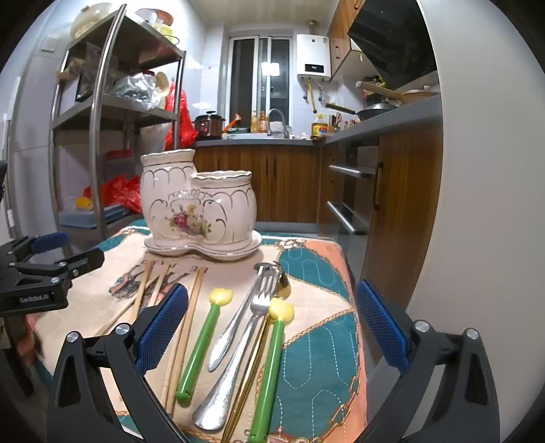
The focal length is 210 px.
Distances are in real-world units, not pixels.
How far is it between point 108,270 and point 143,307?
119 mm

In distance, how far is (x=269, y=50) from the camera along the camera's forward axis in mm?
1852

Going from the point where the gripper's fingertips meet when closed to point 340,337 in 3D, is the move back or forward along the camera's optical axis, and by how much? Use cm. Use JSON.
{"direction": "forward", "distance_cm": 2.3}

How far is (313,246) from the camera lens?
331mm

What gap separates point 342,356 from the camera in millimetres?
133

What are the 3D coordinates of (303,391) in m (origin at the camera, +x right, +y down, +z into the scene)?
(0.020, 0.110, 0.106)

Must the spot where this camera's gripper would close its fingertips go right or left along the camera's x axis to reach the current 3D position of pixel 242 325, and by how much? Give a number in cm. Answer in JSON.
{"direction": "left", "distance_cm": 2.8}

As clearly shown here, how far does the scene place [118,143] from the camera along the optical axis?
2.809ft

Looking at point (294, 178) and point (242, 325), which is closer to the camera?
point (242, 325)

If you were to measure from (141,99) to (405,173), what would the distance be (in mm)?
884

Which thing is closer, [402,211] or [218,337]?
[218,337]

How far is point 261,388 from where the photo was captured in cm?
10.4

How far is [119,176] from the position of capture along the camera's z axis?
26.67 inches

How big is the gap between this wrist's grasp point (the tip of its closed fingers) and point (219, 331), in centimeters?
7.7

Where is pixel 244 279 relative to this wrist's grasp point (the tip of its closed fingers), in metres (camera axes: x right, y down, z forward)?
(-0.036, 0.028, 0.116)

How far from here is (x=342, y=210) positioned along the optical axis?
3.298 ft

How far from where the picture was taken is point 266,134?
2.01m

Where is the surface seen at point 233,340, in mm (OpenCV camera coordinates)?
(-32, 94, 151)

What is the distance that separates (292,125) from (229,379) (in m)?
2.25

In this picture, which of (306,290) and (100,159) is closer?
(306,290)

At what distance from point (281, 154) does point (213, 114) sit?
0.74 meters

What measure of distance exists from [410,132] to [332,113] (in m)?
1.84

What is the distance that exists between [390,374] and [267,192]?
5.150 ft

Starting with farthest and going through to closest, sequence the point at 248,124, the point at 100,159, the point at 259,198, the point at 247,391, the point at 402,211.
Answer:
the point at 248,124
the point at 259,198
the point at 100,159
the point at 402,211
the point at 247,391

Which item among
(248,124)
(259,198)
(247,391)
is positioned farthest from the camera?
(248,124)

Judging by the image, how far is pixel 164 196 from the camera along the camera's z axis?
0.792 ft

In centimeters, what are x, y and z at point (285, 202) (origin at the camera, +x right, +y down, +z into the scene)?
(10.9, -19.0, 172.7)
